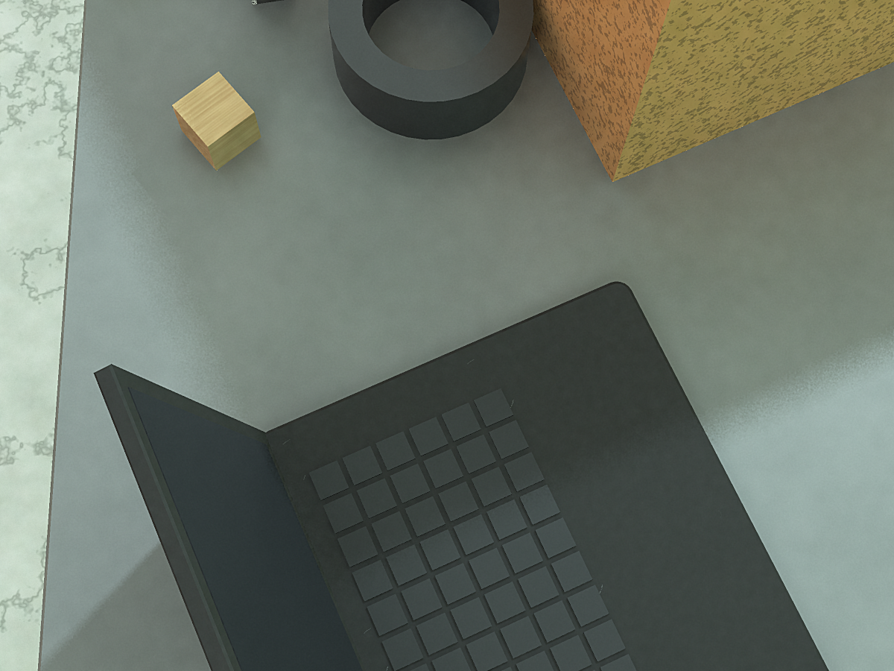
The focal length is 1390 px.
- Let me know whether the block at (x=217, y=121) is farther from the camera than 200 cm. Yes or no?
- No.
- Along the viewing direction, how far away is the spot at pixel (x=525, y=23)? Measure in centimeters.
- Roughly 76.5 cm.
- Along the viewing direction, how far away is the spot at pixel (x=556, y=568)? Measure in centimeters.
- Roughly 71.3 cm.
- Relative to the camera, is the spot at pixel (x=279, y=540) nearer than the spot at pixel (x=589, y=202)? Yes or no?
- Yes.
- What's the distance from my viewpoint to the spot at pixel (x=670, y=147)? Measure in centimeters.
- Roughly 78.0 cm.
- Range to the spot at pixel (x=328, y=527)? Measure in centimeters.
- Roughly 71.9 cm.
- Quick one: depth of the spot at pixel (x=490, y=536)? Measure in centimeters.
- Roughly 71.8 cm.
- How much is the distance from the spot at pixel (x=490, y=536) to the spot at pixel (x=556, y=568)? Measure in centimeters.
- Roughly 3.7 cm.
